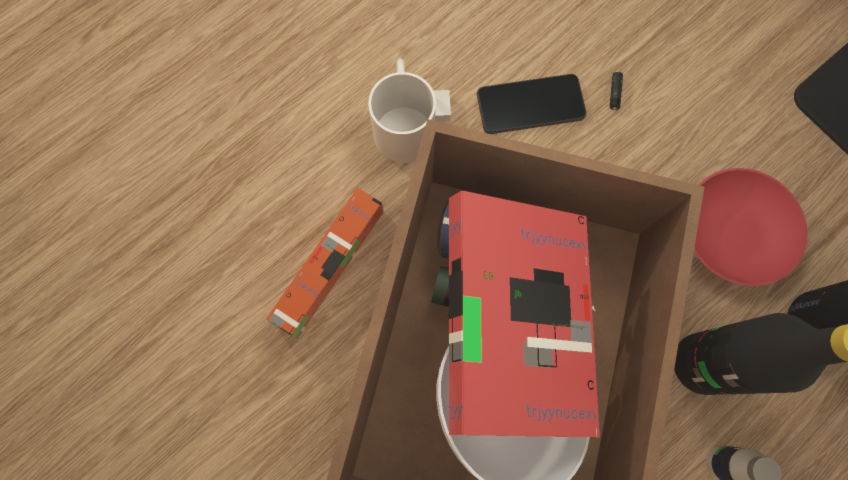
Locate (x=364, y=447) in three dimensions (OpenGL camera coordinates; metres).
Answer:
(-0.071, -0.247, -0.788)

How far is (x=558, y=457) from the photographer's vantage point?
2.211 ft

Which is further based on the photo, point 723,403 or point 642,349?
point 723,403

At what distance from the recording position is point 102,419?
2.611 ft

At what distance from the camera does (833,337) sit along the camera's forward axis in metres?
0.540

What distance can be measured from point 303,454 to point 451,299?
0.303 meters

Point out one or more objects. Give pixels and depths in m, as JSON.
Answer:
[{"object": "bottle", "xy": [759, 356], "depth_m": 0.623}, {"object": "bowl", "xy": [749, 227], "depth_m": 0.856}]

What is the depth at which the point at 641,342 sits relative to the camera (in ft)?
2.403

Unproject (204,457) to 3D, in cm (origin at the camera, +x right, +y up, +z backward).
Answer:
(-26.1, -25.8, -78.7)

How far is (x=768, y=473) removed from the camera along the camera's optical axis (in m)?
0.692

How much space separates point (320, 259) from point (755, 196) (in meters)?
0.564

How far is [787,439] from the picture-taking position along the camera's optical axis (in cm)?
79.8

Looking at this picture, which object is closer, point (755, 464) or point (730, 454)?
point (755, 464)

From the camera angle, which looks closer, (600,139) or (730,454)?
(730,454)

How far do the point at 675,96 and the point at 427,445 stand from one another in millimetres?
568

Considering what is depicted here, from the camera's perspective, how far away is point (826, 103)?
35.15 inches

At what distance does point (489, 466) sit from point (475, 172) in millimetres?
335

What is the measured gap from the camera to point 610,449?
746mm
